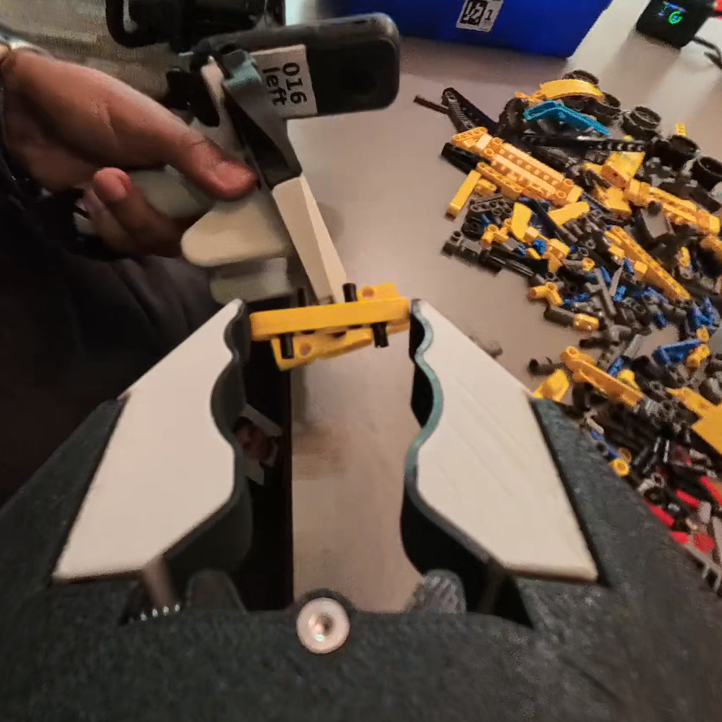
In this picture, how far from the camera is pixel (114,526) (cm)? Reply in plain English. It's roughly 6.6 cm from the lens.
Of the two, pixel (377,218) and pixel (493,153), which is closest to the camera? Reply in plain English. Pixel (377,218) is closer to the camera.
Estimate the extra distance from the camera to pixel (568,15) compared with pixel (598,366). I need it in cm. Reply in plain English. Something like 20.0 cm.
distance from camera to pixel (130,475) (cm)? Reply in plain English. I'd say 7.4 cm.
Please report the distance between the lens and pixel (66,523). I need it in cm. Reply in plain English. Approximately 6.6 cm.
